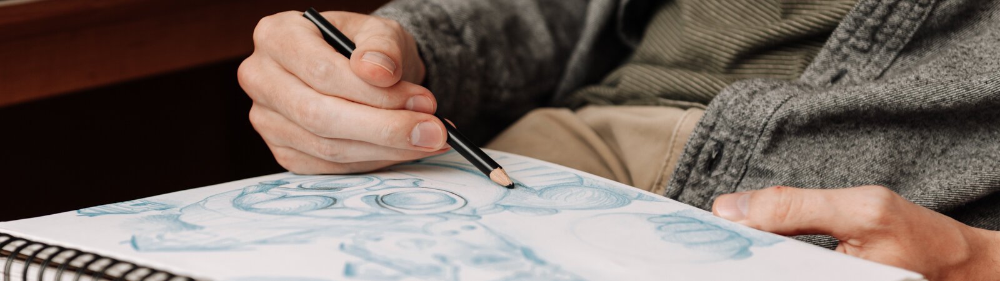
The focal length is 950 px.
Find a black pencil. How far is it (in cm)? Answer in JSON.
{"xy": [452, 132], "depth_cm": 47.2}
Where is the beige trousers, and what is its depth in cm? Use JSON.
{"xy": [606, 140], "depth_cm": 59.1}
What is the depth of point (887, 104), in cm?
46.5
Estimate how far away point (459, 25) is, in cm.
61.2
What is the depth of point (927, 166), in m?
0.481
